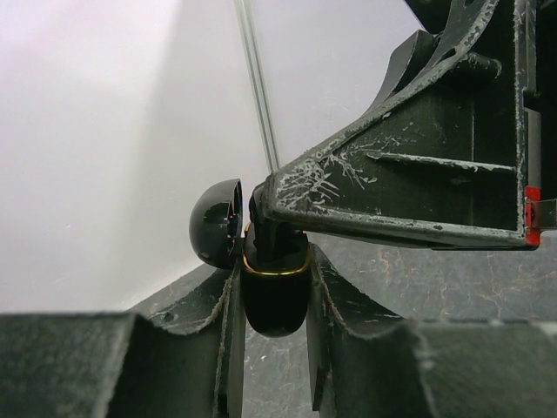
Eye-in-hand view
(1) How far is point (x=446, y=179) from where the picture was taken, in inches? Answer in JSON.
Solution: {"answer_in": 4.6}
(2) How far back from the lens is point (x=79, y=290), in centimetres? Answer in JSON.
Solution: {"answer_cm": 64.9}
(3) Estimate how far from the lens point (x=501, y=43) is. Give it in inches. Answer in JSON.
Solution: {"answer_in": 4.7}
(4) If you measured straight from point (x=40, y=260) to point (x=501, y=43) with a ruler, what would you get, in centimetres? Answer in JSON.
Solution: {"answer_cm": 71.3}
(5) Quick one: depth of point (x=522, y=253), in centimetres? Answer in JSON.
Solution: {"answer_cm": 61.2}
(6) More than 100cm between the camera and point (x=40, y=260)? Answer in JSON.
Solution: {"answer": false}
